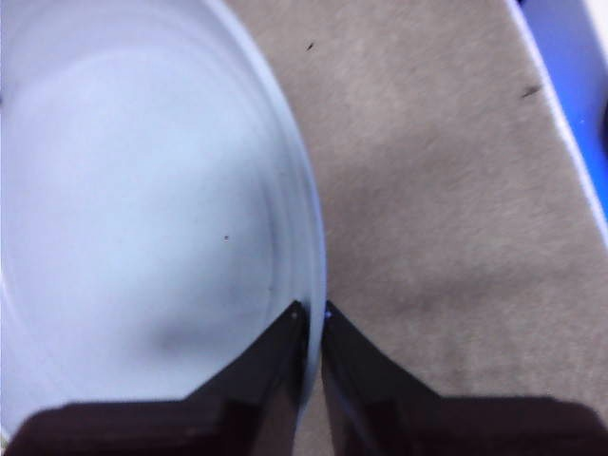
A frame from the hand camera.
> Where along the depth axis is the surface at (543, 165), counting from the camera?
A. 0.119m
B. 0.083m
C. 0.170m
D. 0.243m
D
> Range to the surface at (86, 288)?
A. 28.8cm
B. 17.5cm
B
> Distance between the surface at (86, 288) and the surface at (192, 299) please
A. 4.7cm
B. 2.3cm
A
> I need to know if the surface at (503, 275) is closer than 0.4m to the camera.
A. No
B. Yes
B
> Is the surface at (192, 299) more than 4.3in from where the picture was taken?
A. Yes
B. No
A
